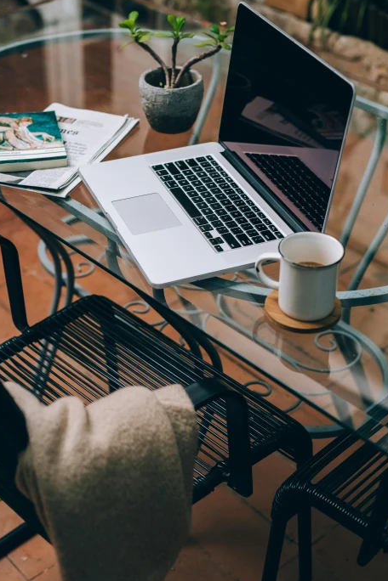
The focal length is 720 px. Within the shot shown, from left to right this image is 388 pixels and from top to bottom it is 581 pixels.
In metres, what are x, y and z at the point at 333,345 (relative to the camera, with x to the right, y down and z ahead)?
(0.22, 0.09, 1.17)

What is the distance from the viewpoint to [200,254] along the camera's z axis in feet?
4.17

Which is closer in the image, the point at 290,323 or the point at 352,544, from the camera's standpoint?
the point at 290,323

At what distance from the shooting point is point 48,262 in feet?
7.70

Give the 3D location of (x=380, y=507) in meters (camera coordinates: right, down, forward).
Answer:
(0.29, 0.34, 1.14)

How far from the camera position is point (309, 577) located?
148 centimetres

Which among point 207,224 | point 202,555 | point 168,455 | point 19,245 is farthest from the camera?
point 19,245

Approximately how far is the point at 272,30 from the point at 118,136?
0.46 m

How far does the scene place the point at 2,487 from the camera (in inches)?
43.2

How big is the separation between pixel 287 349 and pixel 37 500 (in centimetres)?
44

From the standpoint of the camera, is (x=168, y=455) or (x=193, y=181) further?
(x=193, y=181)

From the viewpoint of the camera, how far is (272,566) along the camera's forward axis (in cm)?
131

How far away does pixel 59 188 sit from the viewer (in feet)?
4.78

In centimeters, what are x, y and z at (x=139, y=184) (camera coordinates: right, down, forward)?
(-11, -21, 146)

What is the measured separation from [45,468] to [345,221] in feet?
2.95

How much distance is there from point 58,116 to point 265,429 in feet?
2.92

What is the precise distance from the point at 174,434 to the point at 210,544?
73cm

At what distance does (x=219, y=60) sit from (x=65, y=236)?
94 cm

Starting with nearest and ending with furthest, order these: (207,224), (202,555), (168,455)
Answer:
(168,455) → (207,224) → (202,555)

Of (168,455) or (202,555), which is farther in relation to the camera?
(202,555)

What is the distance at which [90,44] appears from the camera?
7.19 ft

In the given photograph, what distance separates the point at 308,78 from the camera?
128cm

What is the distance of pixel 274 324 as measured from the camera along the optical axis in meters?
1.18
